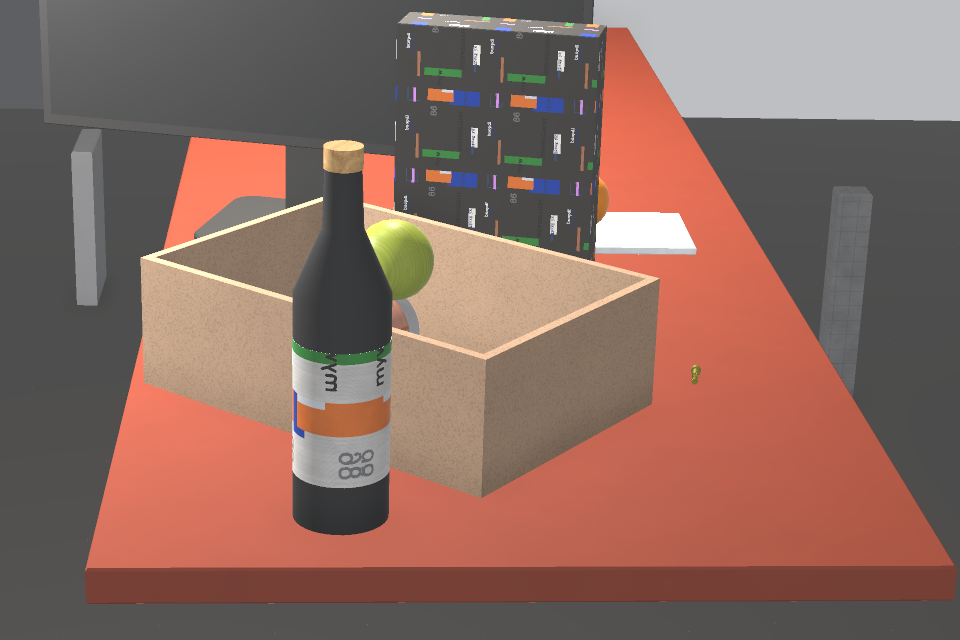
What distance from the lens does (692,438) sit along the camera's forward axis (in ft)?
5.923

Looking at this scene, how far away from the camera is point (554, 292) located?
1897 mm

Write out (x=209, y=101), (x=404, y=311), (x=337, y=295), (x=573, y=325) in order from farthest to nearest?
1. (x=209, y=101)
2. (x=404, y=311)
3. (x=573, y=325)
4. (x=337, y=295)

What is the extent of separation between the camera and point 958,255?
5361mm

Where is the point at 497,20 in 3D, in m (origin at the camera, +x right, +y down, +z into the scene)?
(0.017, -0.283, 1.968)

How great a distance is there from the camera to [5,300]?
15.838ft

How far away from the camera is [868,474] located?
5.726 feet

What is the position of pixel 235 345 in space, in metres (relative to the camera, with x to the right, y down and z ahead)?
(-0.212, 0.022, 1.802)

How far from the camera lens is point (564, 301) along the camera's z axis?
1893 mm

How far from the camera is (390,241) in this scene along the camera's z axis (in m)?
1.853

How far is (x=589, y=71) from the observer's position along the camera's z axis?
6.313ft

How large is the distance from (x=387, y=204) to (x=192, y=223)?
0.769ft

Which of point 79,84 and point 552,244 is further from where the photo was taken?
point 79,84

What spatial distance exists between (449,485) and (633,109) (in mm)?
1277

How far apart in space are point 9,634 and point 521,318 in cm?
171.5

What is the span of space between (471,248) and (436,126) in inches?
4.89

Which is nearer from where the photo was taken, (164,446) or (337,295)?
(337,295)

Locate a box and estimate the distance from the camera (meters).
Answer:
[501,127], 1.958 meters
